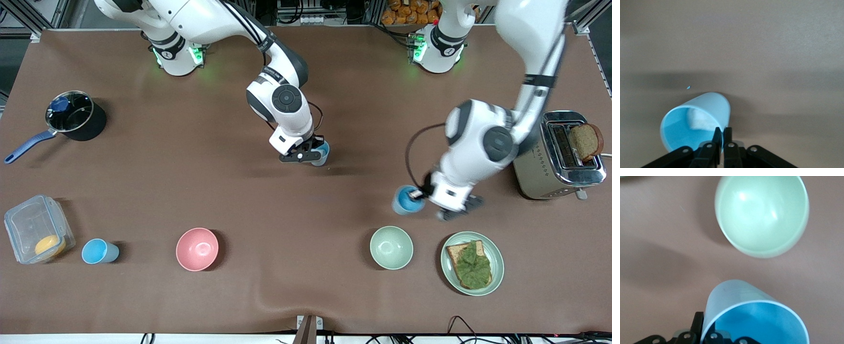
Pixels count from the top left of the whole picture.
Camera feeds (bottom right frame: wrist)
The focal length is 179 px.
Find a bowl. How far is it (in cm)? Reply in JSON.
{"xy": [761, 204], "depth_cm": 28.6}
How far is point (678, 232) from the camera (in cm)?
29.1
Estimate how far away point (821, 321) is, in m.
0.36
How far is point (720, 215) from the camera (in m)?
0.25
